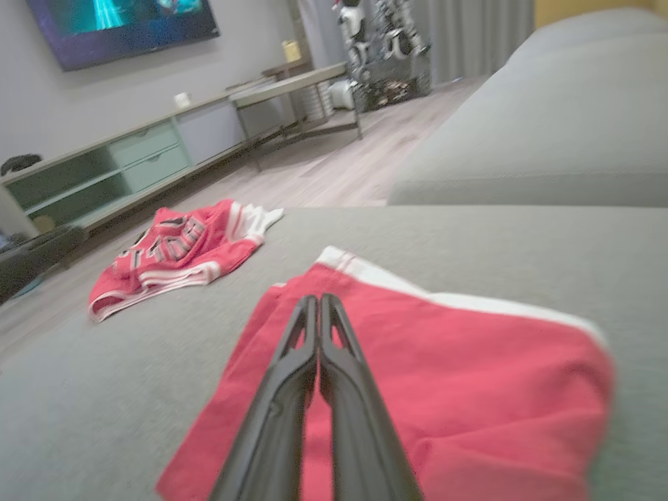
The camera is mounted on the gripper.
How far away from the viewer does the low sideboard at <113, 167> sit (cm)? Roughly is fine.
The depth is 193cm.
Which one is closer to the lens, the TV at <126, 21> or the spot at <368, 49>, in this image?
The TV at <126, 21> is nearer.
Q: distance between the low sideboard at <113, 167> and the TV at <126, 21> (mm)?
~968mm
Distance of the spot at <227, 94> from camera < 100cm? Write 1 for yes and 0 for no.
0
